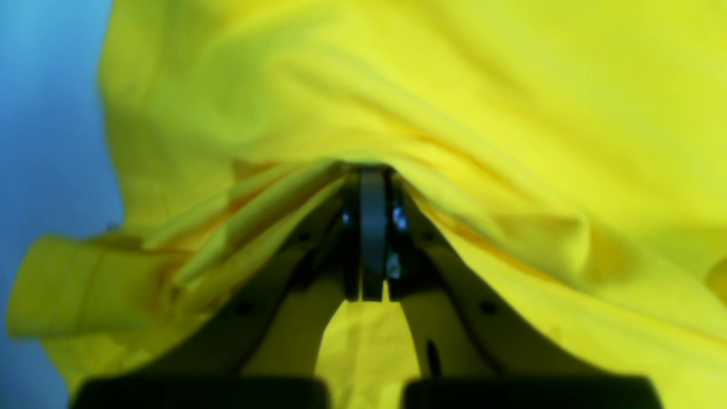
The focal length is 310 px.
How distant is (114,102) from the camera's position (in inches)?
4.54

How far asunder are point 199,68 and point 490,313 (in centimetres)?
12.5

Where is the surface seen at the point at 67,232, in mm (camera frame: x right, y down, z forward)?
(-128, 11, 129)

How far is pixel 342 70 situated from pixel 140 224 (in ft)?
0.34

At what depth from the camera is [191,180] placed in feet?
0.40

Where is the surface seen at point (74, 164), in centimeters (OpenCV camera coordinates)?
(-11.9, -1.7, 12.2)

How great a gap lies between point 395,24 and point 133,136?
4.22 inches

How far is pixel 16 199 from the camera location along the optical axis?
0.13 meters

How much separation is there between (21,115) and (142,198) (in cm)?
5.6

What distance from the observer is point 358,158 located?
0.12 meters

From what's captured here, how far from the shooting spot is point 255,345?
0.181 ft

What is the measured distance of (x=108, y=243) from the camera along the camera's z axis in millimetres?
126

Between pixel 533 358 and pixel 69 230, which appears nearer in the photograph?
pixel 533 358

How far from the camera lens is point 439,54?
4.31 inches

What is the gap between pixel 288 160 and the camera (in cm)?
12.1

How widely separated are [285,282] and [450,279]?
0.04 metres

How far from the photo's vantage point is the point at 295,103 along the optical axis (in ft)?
0.37

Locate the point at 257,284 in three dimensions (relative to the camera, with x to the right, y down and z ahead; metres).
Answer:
(-0.025, 0.017, 0.069)

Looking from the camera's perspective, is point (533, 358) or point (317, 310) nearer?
point (533, 358)

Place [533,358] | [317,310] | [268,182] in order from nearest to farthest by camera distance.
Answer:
[533,358] < [317,310] < [268,182]

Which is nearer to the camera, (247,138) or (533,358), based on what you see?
(533,358)

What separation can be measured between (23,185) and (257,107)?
0.11 m

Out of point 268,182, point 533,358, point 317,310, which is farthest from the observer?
point 268,182
